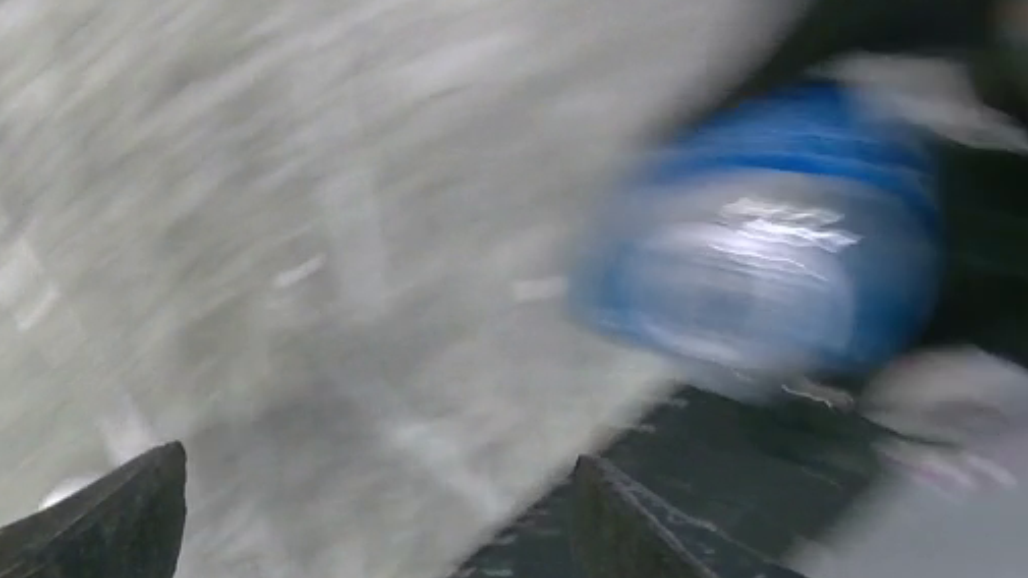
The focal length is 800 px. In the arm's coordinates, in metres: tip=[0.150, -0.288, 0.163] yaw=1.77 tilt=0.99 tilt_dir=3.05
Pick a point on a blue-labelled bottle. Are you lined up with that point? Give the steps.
Blue-labelled bottle: at (768, 255)
Going straight down, the gripper lands at: (226, 437)
Gap right in the image ≈ 0.075 m
Gap up in the image ≈ 0.043 m
Image right, in the arm's axes = (cos(yaw), sin(yaw)) = (cos(1.77), sin(1.77)) = (-0.198, 0.980)
Image up, in the arm's axes = (-sin(yaw), cos(yaw)) = (-0.980, -0.198)
Move = gap right × image right + gap up × image up = 0.075 × (-0.198, 0.980) + 0.043 × (-0.980, -0.198) = (-0.057, 0.065) m
New position = tip + move = (0.150, -0.288) + (-0.057, 0.065) = (0.093, -0.223) m
Distance to move = √((-0.057)² + 0.065²) = 0.086 m
Lined up (within 0.02 m)? 0.086 ≥ 0.02, so no
